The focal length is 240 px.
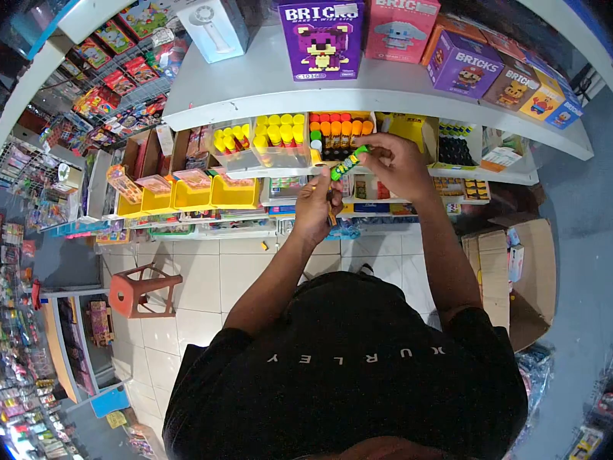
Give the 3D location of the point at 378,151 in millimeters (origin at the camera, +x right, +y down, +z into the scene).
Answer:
(118, -129, 360)

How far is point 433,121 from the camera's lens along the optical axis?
1.387 ft

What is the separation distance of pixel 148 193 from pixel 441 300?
3.602ft

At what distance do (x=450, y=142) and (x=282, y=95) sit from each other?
1.466 ft

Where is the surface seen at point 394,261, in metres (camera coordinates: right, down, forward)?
(0.568, 0.199, 1.441)

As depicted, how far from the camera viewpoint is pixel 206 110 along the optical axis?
273mm

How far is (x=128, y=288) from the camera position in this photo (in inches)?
43.22

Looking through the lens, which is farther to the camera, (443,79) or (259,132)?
(259,132)

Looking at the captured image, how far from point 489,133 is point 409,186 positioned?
1.022 ft

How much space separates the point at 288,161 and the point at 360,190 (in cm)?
36.1

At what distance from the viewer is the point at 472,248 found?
816mm

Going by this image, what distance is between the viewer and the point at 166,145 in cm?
85.2

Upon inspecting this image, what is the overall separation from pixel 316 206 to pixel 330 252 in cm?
109.2

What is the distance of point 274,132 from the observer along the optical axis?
41.9 centimetres

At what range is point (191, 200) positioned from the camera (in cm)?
81.9

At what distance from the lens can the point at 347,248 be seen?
4.795 ft

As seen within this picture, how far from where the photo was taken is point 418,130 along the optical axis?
485 millimetres

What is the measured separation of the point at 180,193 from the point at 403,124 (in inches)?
31.07

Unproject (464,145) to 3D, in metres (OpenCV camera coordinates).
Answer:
(0.402, -0.216, 0.475)
